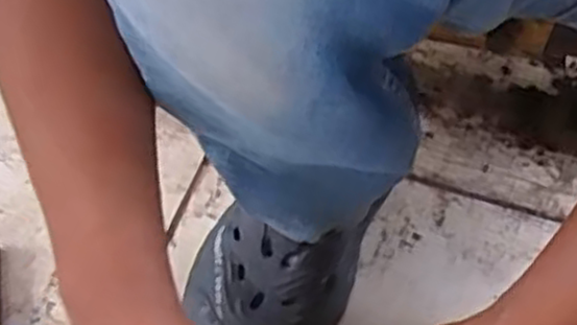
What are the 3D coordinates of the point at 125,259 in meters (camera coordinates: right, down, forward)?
(-0.077, 0.046, 0.368)

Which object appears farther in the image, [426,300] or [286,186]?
[426,300]

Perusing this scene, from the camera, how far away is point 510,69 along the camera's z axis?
74.2cm

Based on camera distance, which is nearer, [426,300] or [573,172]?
[426,300]

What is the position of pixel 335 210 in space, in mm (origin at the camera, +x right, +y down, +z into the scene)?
(29, 30, 483)

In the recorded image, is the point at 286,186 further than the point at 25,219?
No

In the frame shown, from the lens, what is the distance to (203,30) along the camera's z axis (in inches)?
10.44

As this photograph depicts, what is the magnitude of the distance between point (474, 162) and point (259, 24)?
1.533 ft

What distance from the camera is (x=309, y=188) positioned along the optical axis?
0.473m

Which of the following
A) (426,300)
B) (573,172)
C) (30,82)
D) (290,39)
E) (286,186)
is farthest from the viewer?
(573,172)

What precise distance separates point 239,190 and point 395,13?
0.659 ft

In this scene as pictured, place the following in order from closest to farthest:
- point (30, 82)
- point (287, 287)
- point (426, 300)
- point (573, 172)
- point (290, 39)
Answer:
point (290, 39)
point (30, 82)
point (287, 287)
point (426, 300)
point (573, 172)

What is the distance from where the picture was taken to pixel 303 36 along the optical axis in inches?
10.92

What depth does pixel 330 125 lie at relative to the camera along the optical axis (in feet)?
1.099

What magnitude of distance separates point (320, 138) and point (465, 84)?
411mm

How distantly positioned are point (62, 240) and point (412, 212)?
0.355 metres

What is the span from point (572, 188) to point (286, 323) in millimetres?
290

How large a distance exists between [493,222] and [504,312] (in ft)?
0.949

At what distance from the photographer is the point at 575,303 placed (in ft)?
1.142

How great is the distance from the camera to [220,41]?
0.880 ft

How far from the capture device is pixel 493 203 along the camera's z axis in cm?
66.6

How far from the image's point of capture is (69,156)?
366 millimetres

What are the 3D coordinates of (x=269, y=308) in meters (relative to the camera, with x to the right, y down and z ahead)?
(-0.013, 0.105, 0.554)
